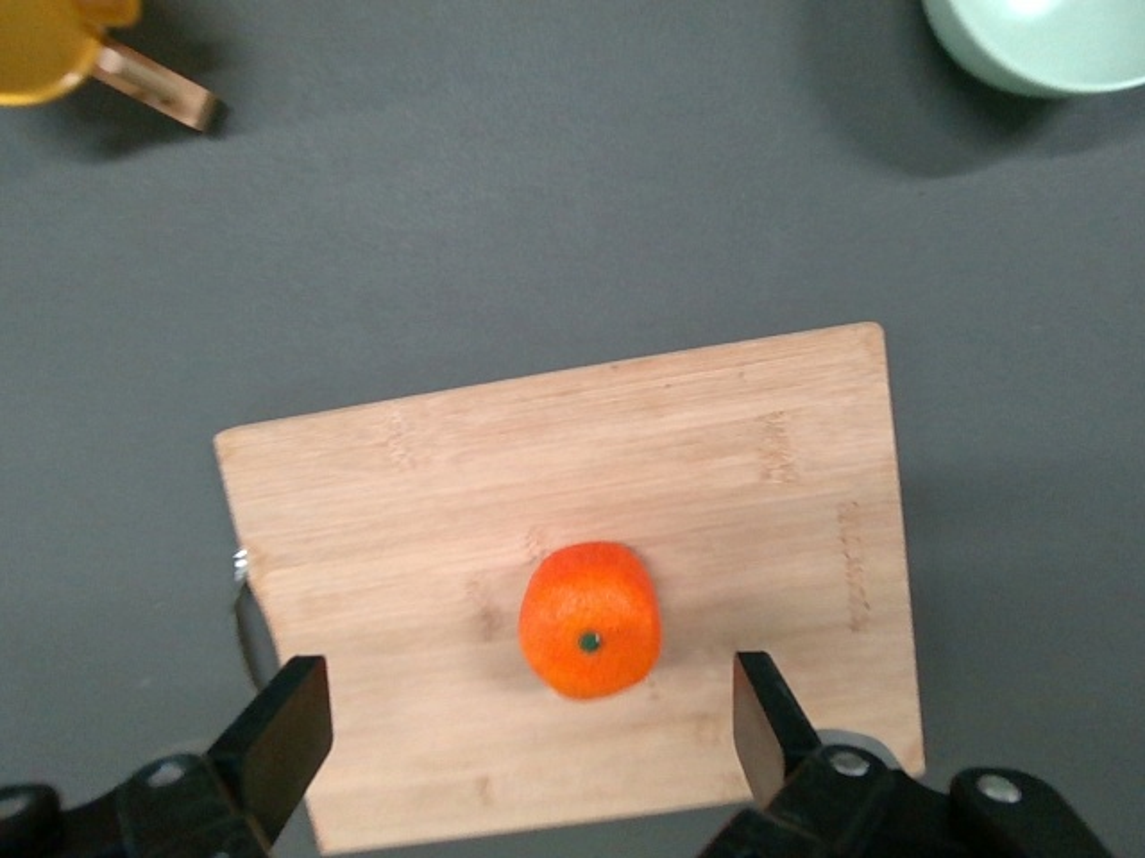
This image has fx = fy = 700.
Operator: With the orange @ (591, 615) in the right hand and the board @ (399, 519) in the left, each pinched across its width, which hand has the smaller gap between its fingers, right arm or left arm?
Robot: right arm
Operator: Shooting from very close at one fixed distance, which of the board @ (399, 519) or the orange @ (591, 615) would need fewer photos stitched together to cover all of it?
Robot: the orange
